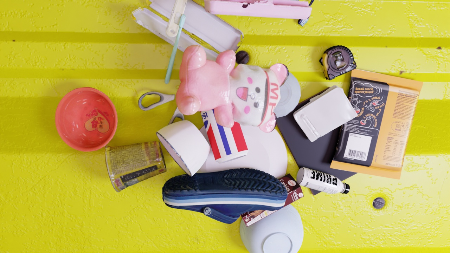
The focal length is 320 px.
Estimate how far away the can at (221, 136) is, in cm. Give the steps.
Edge pixels: (212, 110), (228, 160)
Actual span ~ 10.9 cm
Span in pixels = sqrt((228 - 212)**2 + (160 - 110)**2) = 52 px
Distance from the camera = focal length * actual span / span in pixels = 320 * 10.9 / 52 = 67.1 cm
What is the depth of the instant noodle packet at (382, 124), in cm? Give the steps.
Edge pixels: (388, 75), (365, 174)
Actual span ~ 22.2 cm
Span in pixels = sqrt((388 - 365)**2 + (174 - 75)**2) = 102 px
Distance from the camera = focal length * actual span / span in pixels = 320 * 22.2 / 102 = 69.6 cm
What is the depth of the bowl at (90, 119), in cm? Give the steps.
Edge pixels: (86, 87), (86, 151)
Actual span ~ 13.4 cm
Span in pixels = 151 - 87 = 64 px
Distance from the camera = focal length * actual span / span in pixels = 320 * 13.4 / 64 = 67.0 cm
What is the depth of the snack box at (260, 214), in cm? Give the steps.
Edge pixels: (240, 215), (298, 184)
Actual span ~ 14.5 cm
Span in pixels = sqrt((298 - 240)**2 + (215 - 184)**2) = 66 px
Distance from the camera = focal length * actual span / span in pixels = 320 * 14.5 / 66 = 70.3 cm
